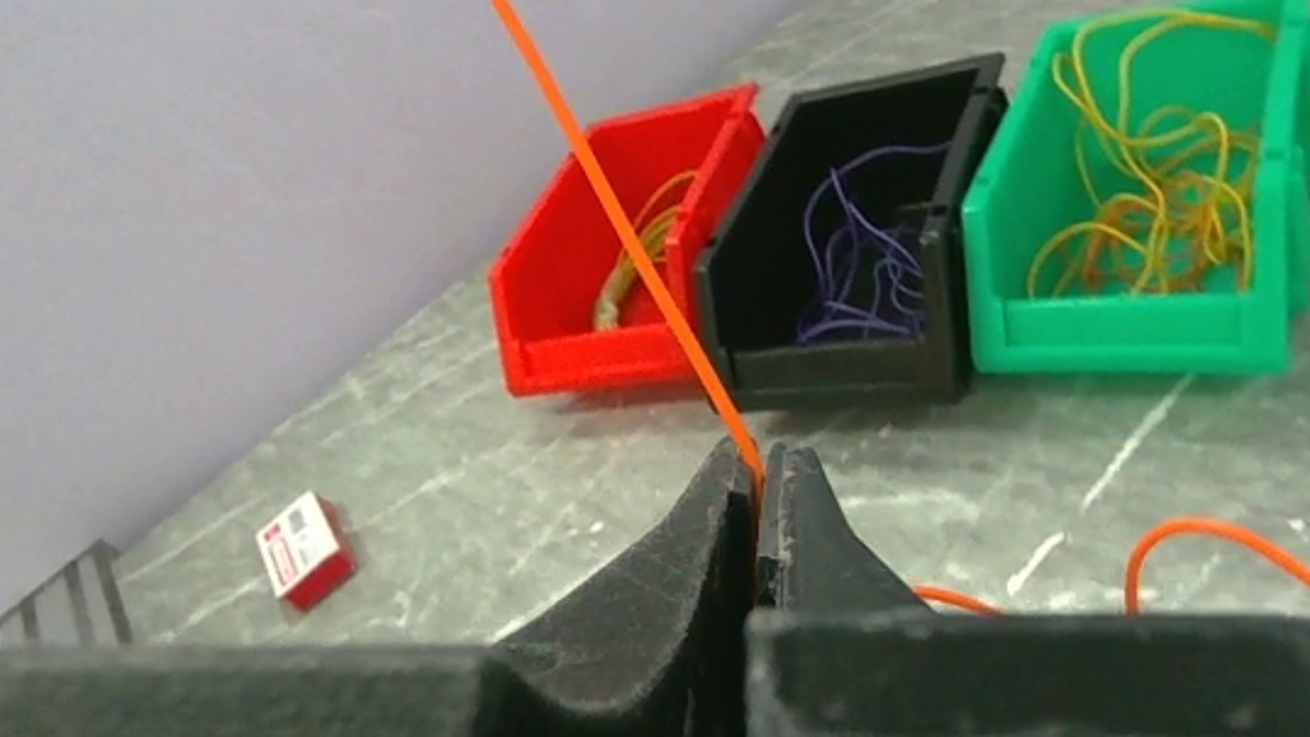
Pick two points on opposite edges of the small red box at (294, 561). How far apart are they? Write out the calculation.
Actual span: about 4.2 cm
Opposite edges: (270, 581), (337, 527)
Apparent span = sqrt((337 - 270)^2 + (581 - 527)^2) = 86 px
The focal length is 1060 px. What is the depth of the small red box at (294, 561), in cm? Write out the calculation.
Distance from the camera = focal length * actual span / apparent span = 1060 * 4.2 / 86 = 51.8 cm
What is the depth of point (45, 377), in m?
0.627
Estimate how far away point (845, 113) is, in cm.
55.5
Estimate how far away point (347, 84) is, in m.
0.689
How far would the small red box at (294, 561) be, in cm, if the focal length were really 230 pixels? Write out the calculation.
Distance from the camera = focal length * actual span / apparent span = 230 * 4.2 / 86 = 11.2 cm
